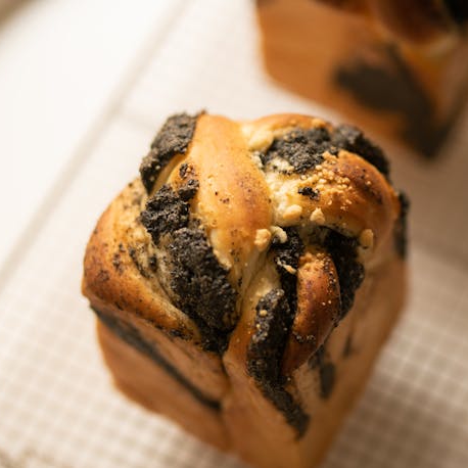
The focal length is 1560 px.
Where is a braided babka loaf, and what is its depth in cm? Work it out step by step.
Location: (251, 282)
Opposite edges: (233, 448), (270, 117)
Apparent span = √((270 − 233)² + (448 − 117)²) = 333 px
Actual span ≈ 11.0 cm
Distance = focal length × actual span ÷ apparent span = 1560 × 11.0 ÷ 333 = 51.5 cm
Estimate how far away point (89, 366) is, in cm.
63.5
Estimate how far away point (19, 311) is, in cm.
64.7
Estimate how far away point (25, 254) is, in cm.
65.6
